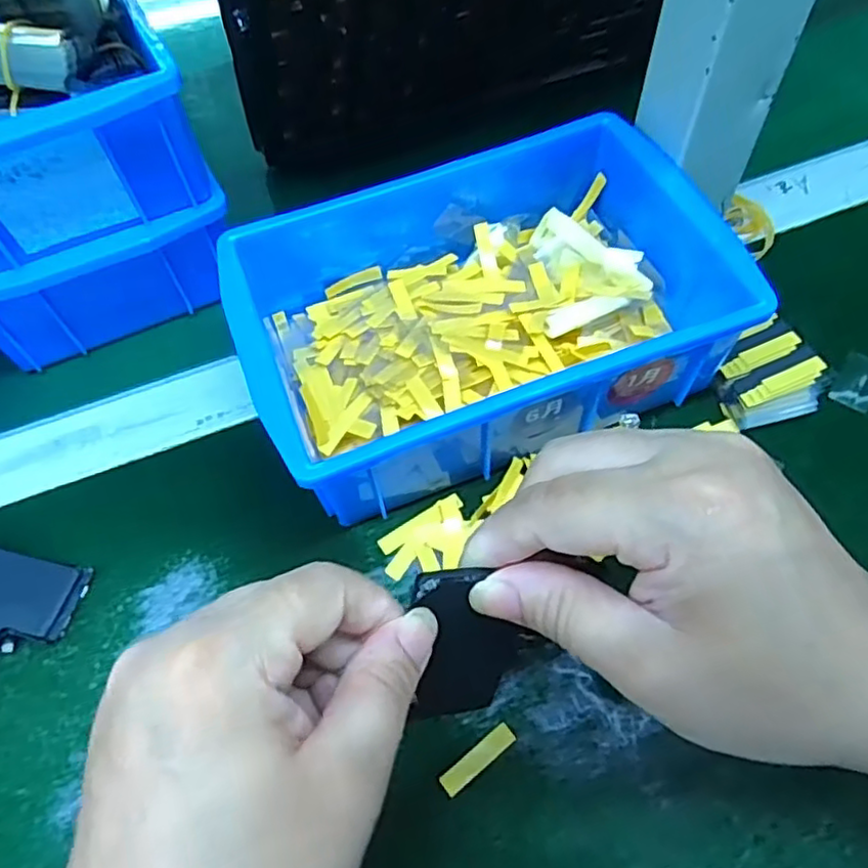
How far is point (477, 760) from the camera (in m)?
0.229
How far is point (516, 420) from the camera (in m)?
0.266
